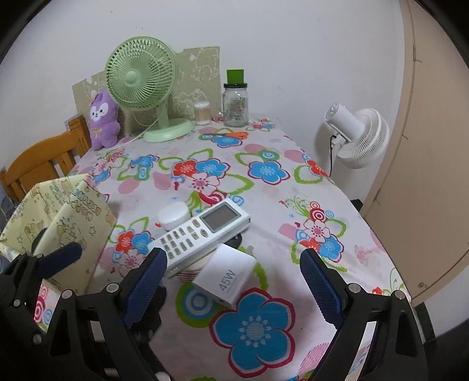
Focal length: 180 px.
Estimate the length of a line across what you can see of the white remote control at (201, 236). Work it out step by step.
Physical span ≈ 4.5 cm
Opposite edges: (190, 219), (211, 251)
Span in pixels = sqrt((211 - 190)^2 + (251 - 219)^2) = 38 px
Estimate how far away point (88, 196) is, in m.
0.185
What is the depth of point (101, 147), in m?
0.507
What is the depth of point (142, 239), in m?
0.229
